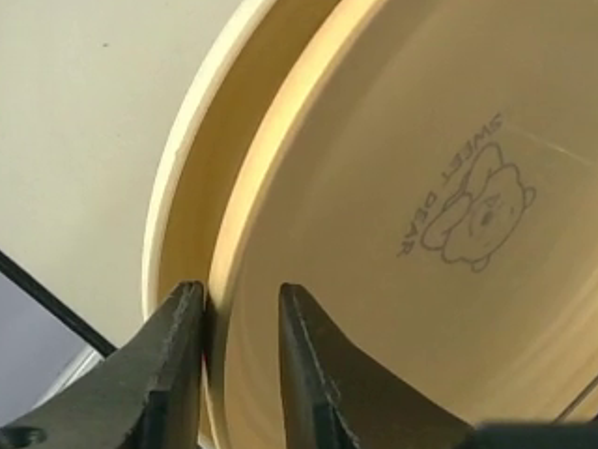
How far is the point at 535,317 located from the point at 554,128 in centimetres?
6.7

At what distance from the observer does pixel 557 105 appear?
0.209 meters

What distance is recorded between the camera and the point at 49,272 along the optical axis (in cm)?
21.4

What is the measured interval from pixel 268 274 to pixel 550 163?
102 millimetres

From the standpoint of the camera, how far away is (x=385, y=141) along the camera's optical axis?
0.578 feet

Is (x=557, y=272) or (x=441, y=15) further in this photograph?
(x=557, y=272)

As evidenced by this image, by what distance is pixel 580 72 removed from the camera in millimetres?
207

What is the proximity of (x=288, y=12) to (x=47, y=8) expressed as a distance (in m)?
0.080

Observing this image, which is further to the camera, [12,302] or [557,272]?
[12,302]

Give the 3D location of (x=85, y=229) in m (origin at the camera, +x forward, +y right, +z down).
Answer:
(0.215, -0.064, 0.001)

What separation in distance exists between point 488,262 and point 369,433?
0.519 ft

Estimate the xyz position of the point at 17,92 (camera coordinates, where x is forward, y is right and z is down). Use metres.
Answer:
(0.192, -0.076, -0.036)

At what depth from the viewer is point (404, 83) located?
171 millimetres

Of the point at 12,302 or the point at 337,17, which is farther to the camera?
the point at 12,302

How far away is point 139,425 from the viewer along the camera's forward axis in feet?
0.253

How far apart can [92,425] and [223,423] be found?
80 mm

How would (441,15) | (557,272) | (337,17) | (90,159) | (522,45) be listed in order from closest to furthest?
1. (337,17)
2. (441,15)
3. (522,45)
4. (90,159)
5. (557,272)

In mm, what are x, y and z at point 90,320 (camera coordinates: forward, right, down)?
(227, -66, 30)

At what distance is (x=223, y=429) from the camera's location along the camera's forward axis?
154 mm

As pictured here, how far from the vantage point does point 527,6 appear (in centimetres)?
18.3

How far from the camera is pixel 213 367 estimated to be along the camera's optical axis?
141 mm

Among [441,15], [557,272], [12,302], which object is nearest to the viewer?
[441,15]
